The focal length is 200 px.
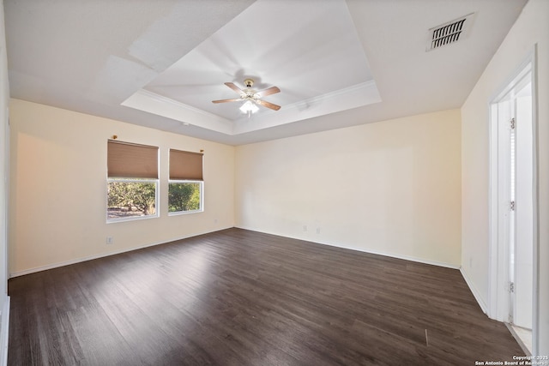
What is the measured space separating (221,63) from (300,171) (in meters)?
2.91

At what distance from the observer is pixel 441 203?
318 cm

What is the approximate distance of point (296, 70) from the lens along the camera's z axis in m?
2.58

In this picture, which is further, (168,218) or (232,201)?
(232,201)

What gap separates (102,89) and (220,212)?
12.7 feet

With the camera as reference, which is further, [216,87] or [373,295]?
[216,87]

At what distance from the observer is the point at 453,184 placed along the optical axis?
3086 mm

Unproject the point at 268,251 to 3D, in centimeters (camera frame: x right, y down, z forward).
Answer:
(-13, 136, 389)

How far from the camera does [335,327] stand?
1.83 metres

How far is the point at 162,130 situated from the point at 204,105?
1.34 meters

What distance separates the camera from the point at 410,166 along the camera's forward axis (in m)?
3.43

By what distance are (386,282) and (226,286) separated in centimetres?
215

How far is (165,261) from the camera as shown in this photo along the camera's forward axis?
11.0ft

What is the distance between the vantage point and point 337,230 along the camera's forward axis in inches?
165

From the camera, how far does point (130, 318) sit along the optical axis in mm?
1932

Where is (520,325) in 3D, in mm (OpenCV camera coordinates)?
(2230, 1292, 1785)

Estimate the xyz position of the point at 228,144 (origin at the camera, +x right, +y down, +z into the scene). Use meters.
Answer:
(-1.35, -1.14, 5.81)

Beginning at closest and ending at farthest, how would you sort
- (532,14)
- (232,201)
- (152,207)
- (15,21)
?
(532,14) < (15,21) < (152,207) < (232,201)

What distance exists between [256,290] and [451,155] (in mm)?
3568

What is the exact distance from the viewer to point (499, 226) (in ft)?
5.98

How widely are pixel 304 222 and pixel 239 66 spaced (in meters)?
3.47

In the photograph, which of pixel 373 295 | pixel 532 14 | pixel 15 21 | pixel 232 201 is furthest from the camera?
pixel 232 201
